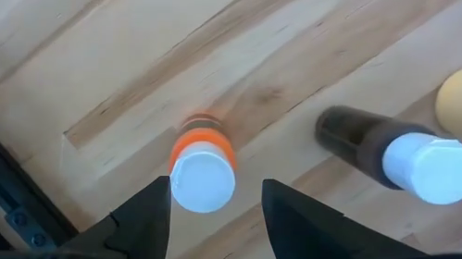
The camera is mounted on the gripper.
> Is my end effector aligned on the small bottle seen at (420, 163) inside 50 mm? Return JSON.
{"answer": false}
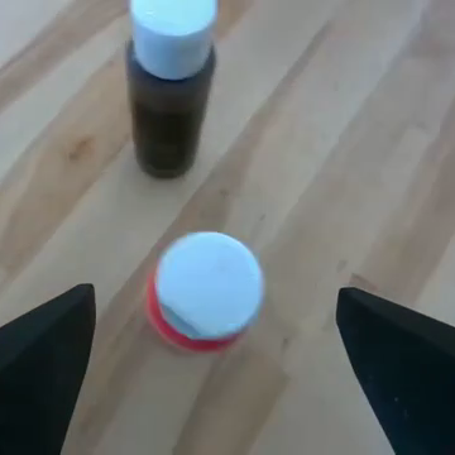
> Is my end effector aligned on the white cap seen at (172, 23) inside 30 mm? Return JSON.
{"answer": false}
